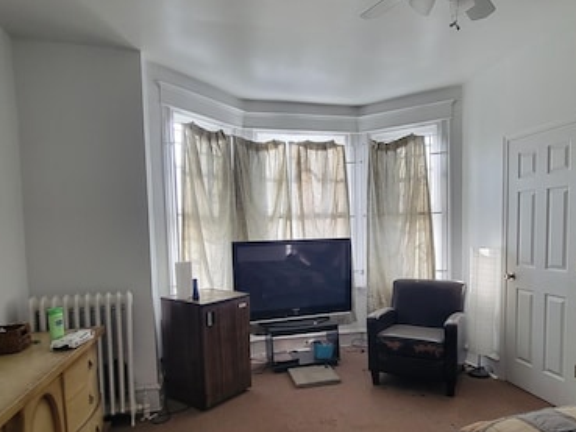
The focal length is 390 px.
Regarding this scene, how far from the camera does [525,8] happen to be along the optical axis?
2.45m

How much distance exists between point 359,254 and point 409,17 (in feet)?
8.07

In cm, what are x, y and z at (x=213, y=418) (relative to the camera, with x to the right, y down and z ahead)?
(-53, 148, 272)

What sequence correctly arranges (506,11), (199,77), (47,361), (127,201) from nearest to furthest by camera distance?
(47,361) < (506,11) < (127,201) < (199,77)

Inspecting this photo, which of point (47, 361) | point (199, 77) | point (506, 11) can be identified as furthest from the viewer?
point (199, 77)

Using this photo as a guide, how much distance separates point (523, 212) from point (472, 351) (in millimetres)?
1329

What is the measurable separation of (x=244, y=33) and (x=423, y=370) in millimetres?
2841

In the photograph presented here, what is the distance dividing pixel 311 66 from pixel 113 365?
9.02ft

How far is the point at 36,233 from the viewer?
283 cm

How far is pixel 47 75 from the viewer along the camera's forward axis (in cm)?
291

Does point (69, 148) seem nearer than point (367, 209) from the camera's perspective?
Yes

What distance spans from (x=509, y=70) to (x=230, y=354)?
3202 mm

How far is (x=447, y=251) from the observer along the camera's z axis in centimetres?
391

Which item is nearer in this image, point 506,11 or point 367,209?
point 506,11

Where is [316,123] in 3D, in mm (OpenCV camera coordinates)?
(341, -969, 4355)

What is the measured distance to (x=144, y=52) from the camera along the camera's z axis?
3.13 metres

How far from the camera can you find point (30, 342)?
2.16 metres

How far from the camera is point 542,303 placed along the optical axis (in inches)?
107

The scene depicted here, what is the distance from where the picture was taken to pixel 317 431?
2.47 meters

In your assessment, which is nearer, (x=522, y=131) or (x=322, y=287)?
(x=522, y=131)

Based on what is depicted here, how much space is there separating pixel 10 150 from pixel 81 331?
50.1 inches

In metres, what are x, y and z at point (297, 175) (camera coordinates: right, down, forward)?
(0.13, -0.40, 4.24)

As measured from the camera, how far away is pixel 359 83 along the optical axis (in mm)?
3749
